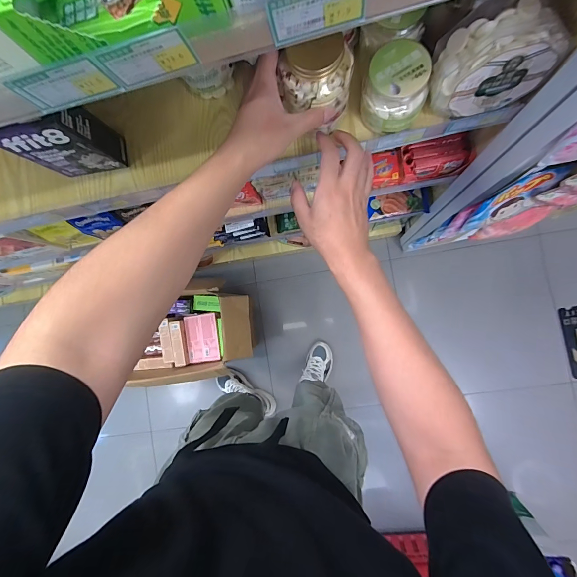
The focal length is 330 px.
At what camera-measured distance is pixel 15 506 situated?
0.583 feet

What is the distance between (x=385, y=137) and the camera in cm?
46.7

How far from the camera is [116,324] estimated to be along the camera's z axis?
0.272 metres

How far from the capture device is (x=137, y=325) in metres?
0.286

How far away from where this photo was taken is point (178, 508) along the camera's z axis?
13.04 inches

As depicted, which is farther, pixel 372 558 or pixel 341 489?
pixel 341 489

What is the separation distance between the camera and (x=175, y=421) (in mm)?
1573

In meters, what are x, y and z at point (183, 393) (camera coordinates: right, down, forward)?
(-0.502, 0.500, 1.581)

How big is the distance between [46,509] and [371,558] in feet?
0.824

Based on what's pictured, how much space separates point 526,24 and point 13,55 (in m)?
0.468

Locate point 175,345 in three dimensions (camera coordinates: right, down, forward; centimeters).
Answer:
(-41.4, 20.8, 120.9)

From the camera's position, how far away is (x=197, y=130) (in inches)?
20.75

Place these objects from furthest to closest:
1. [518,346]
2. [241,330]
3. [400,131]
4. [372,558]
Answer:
[518,346], [241,330], [400,131], [372,558]

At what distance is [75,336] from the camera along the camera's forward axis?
25.0cm

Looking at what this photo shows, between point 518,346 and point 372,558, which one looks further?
point 518,346

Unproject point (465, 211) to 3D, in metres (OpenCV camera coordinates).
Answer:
(0.337, -0.147, 0.618)

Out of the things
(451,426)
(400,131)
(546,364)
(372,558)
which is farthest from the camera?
(546,364)

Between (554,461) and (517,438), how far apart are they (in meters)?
0.182

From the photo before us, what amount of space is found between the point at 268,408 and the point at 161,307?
1.179m

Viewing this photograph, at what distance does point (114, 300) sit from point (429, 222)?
3.056 feet

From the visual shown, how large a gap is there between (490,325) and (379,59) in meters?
1.711

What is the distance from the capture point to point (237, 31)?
0.844ft

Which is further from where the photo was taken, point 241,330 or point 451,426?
point 241,330
